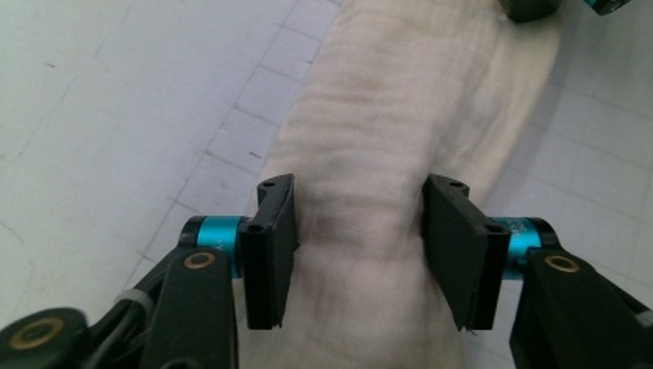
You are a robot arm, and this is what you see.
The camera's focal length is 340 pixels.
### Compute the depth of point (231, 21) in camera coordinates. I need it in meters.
0.135 meters

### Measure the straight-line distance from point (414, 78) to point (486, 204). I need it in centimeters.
4.3 centimeters

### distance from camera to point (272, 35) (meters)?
0.133 meters

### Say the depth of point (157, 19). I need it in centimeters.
13.5 centimeters

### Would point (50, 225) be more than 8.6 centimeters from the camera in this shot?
Yes

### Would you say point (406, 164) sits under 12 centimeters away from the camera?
Yes

